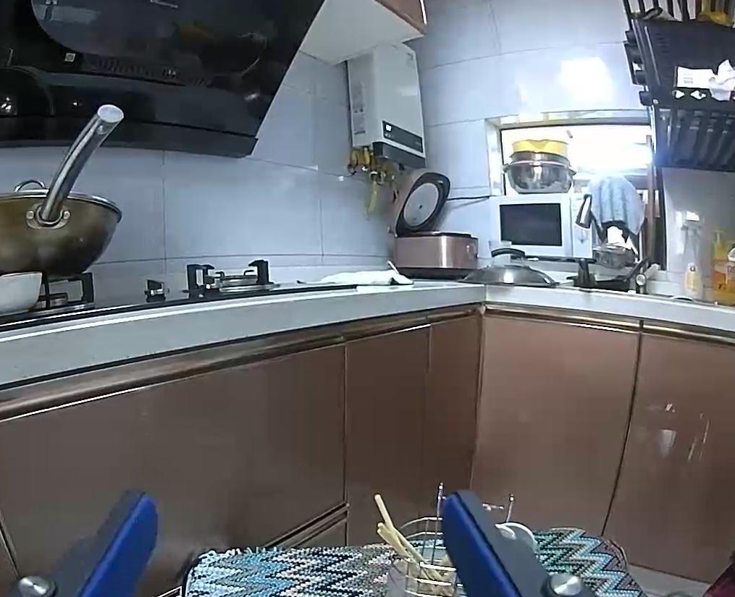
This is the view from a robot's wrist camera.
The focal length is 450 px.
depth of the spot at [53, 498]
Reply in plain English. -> Depth: 34.7 centimetres.
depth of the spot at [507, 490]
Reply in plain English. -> 117.0 centimetres.
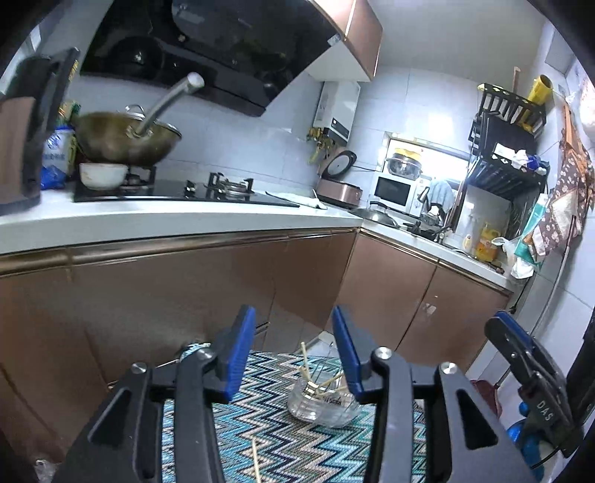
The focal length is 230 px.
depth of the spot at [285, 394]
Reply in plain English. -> Depth: 43.5 centimetres.
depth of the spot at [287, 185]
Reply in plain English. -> 145.0 centimetres.
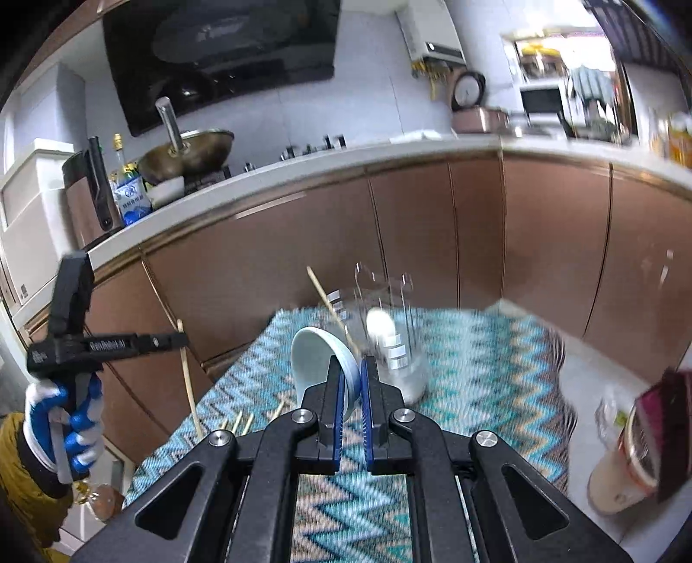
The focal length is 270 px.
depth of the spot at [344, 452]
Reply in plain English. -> Depth: 30.3 centimetres.
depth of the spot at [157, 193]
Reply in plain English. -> 49.3 centimetres.
